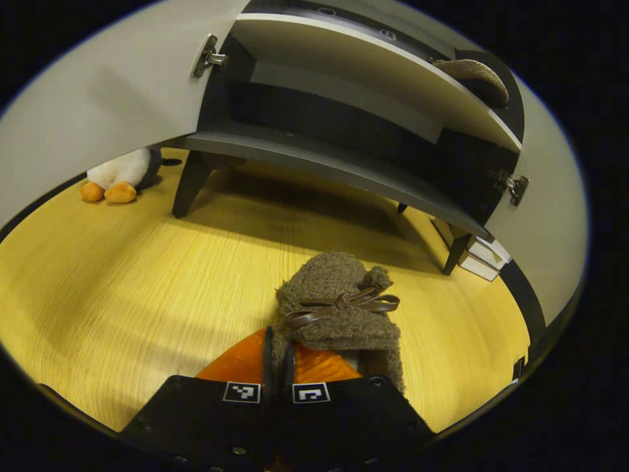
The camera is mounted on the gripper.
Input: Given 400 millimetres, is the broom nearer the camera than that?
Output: I'd need a view that shows the broom, and this one doesn't.
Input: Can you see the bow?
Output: Yes.
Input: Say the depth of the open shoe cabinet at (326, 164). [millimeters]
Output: About 225 millimetres.
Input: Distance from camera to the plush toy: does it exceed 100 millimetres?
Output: Yes.
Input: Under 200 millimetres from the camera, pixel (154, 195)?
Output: No.
